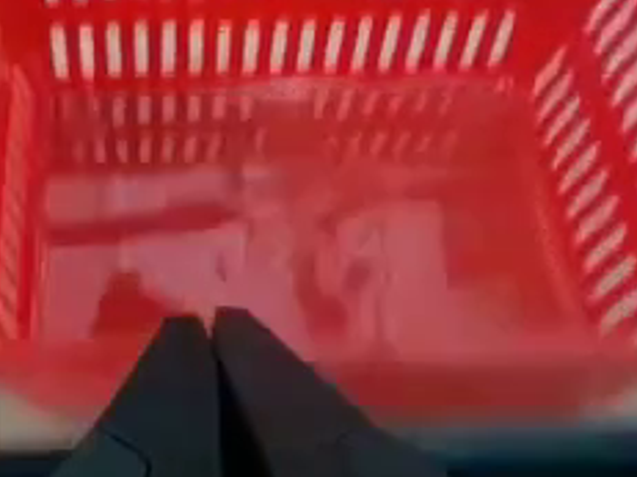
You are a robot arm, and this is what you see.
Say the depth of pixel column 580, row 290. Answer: 248 mm.
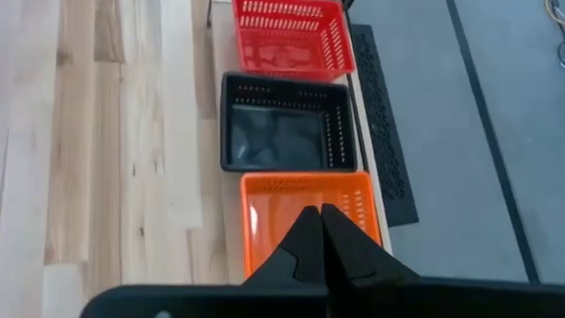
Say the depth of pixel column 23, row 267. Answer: 349 mm.
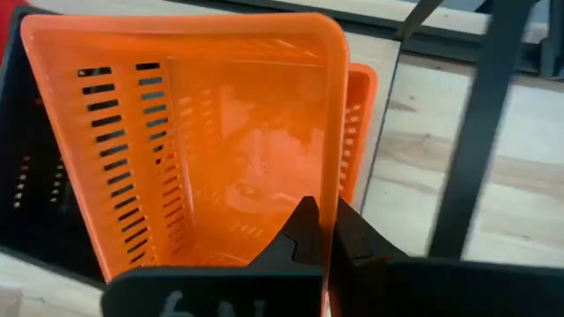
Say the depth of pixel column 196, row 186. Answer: 181 mm.
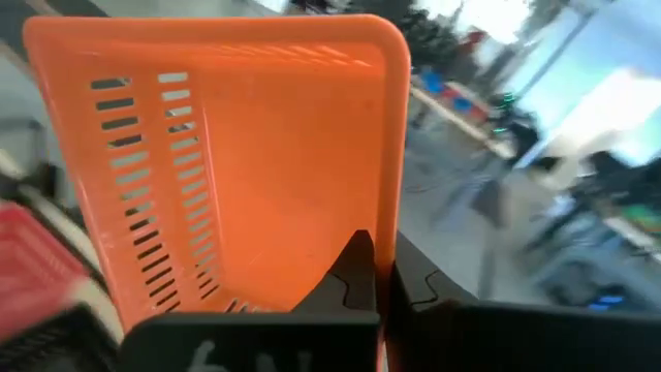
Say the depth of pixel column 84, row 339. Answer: 295 mm.
